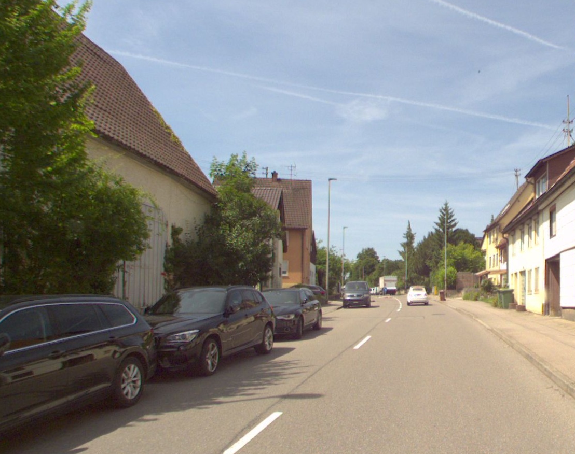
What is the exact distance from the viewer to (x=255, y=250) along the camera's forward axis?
21.3 m

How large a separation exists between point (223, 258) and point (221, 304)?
910 cm

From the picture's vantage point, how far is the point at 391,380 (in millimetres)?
7772

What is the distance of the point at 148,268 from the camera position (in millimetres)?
18516

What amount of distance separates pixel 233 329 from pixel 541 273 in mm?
15386

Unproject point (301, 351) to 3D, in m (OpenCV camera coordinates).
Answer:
(0.37, 2.86, 11.96)

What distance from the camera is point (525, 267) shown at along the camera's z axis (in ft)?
75.6

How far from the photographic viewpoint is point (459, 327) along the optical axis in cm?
1641

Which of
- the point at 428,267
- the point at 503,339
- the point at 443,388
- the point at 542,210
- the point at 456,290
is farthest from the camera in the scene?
the point at 428,267

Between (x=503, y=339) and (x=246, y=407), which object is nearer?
(x=246, y=407)

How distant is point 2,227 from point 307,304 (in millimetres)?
7354

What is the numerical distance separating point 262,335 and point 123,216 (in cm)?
376

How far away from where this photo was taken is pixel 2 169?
11596 millimetres

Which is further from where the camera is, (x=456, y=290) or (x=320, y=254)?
(x=320, y=254)

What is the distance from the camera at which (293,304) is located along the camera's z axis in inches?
603

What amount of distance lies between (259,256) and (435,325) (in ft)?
26.2

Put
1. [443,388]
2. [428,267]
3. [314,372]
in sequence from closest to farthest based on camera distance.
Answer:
[443,388] < [314,372] < [428,267]

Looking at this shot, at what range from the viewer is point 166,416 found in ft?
21.3

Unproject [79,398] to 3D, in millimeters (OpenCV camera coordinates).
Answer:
(-2179, 1908, 6318)

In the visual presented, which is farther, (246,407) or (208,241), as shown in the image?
(208,241)

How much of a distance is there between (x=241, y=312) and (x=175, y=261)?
32.0 ft

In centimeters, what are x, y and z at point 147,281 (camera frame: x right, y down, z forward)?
(-426, 185, 1845)

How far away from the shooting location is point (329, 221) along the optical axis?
4148 centimetres
